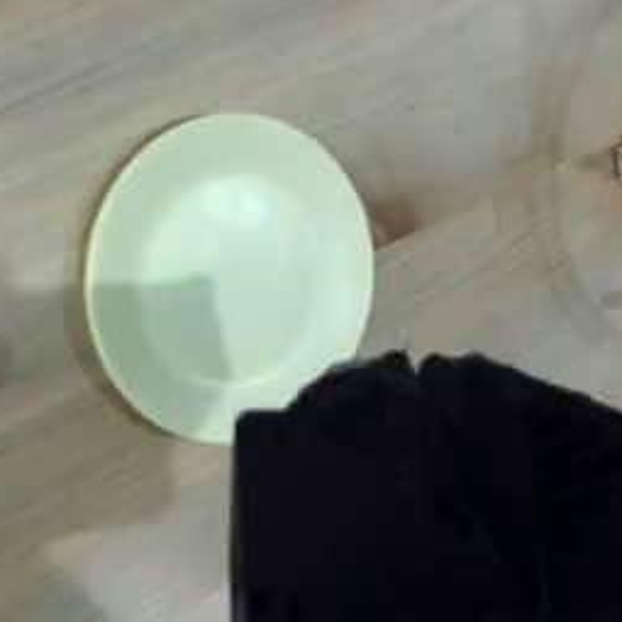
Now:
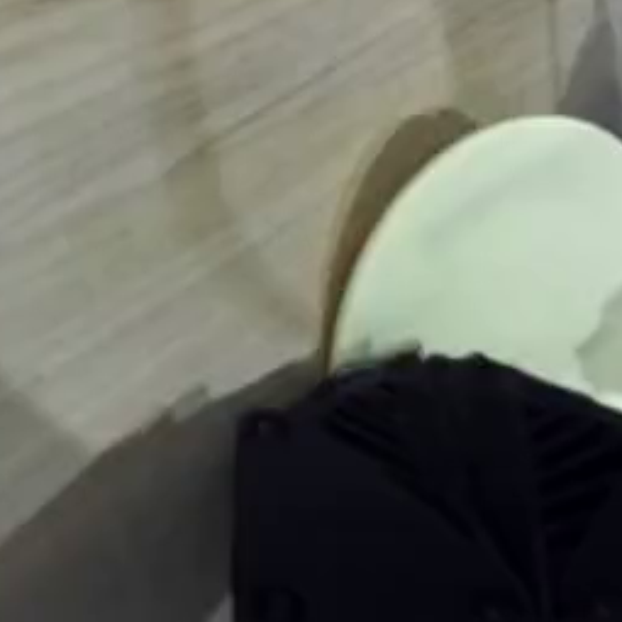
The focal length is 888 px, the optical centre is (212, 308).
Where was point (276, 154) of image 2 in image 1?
[45, 127]
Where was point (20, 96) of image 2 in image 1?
out of view
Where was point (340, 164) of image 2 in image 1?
[113, 132]
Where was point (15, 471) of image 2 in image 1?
out of view
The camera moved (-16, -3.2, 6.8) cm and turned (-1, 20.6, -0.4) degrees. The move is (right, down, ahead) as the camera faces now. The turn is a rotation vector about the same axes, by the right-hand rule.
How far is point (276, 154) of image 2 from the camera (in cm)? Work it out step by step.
In image 1: (45, 127)
Lens distortion: small
Corrected for the turn = (45, 127) rotated by (1, -20.6, 0.4) degrees = (-327, 80)
Shift in x = -327 - 276 = -603 px
Pixels from centre = -327 - 212 = -539 px
Depth = (focal length * move right - pixels from centre * move ahead) / shift = (888 * (-16) - (-539) * 6.8) / (-603) = (-14208 - (-3665.2)) / (-603) = -10542.8 / (-603) = 17.5 cm
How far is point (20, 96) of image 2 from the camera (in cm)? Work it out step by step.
In image 1: out of view, so can't triangulate
Depth by eye ~ 12.7 cm
